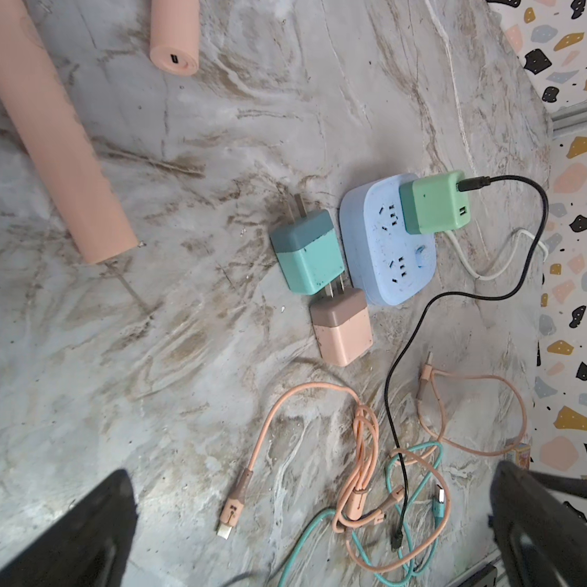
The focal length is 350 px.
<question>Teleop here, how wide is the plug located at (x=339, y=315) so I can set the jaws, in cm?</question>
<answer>4.4 cm, roughly.</answer>
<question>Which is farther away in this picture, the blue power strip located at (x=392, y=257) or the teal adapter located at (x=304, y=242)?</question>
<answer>I'd go with the blue power strip.</answer>
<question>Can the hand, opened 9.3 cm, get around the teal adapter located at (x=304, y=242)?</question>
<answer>yes</answer>
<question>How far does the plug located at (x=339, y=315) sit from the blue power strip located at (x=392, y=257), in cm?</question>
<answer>It comes to 7.2 cm.</answer>
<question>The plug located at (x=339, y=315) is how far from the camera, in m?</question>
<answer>I'd say 0.255 m.</answer>
